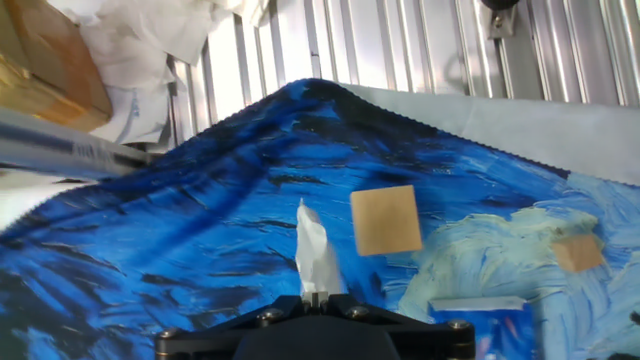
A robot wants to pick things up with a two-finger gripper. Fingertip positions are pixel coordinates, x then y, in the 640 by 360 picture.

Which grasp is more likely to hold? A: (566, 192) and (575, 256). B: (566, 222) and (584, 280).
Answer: B

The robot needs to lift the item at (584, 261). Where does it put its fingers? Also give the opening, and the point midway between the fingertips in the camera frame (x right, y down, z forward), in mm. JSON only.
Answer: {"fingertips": [[567, 220], [577, 284]], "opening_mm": 64, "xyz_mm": [249, 77, 454]}

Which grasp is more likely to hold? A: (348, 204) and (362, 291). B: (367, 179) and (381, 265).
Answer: B

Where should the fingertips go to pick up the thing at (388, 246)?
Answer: [[341, 225], [423, 216]]

